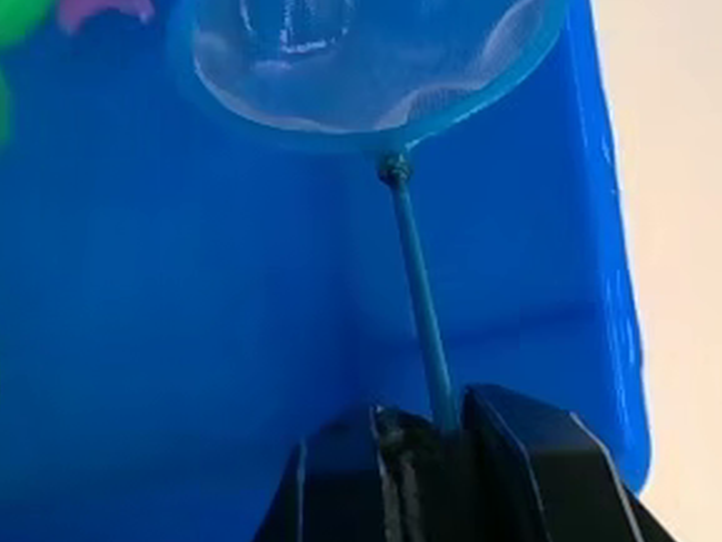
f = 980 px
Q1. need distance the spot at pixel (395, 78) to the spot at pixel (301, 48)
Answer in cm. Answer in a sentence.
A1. It's about 2.0 centimeters.

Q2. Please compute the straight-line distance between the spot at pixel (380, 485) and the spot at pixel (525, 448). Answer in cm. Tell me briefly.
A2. ~1.2 centimeters

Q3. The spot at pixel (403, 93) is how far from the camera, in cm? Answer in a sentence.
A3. I'd estimate 17.9 centimeters.

